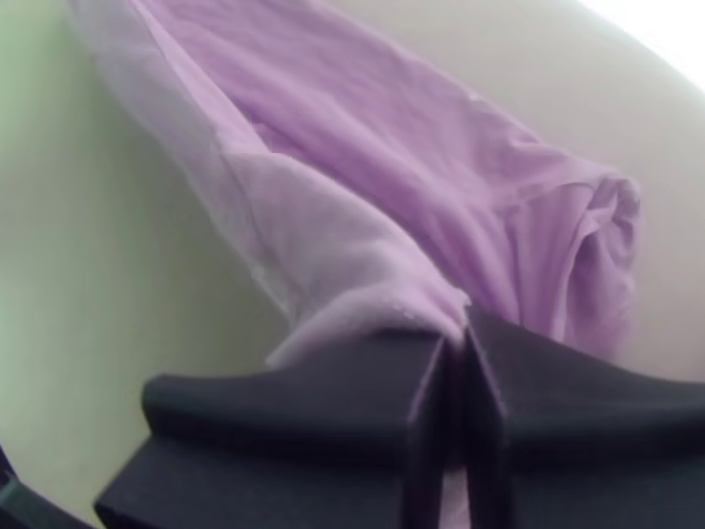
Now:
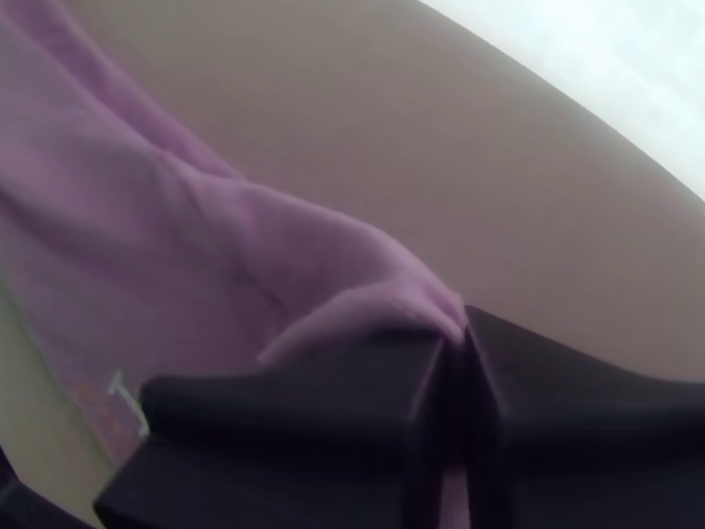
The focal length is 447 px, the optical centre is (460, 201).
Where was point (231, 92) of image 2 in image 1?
[423, 21]
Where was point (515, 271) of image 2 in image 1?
[626, 143]
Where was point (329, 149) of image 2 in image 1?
[502, 61]
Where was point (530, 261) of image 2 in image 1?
[634, 138]
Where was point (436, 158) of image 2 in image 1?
[571, 73]
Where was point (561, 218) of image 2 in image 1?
[650, 117]
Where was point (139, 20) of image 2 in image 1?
out of view
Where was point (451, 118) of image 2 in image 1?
[577, 52]
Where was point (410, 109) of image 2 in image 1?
[550, 44]
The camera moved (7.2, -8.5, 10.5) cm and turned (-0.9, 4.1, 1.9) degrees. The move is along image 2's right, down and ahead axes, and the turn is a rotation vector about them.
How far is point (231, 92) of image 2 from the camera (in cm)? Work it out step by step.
In image 1: (423, 21)
Lens distortion: too large to triangulate
Estimated depth ≈ 22.3 cm
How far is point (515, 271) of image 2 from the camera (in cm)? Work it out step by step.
In image 1: (626, 143)
Lens distortion: too large to triangulate
Estimated depth ≈ 21.2 cm
